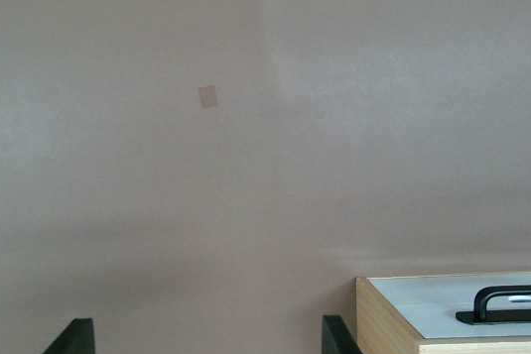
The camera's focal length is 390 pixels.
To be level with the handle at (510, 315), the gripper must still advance 23cm.
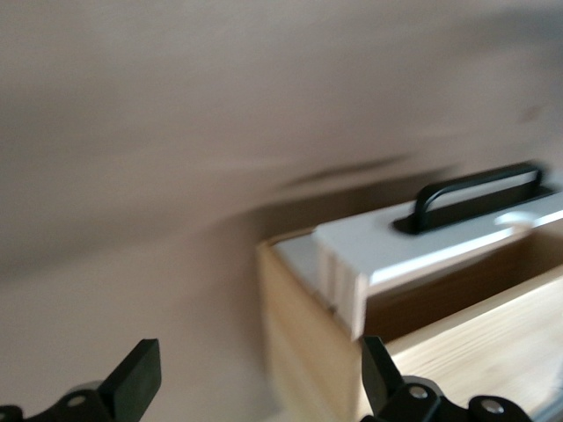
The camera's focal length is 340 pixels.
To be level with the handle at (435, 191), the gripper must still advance 12cm.
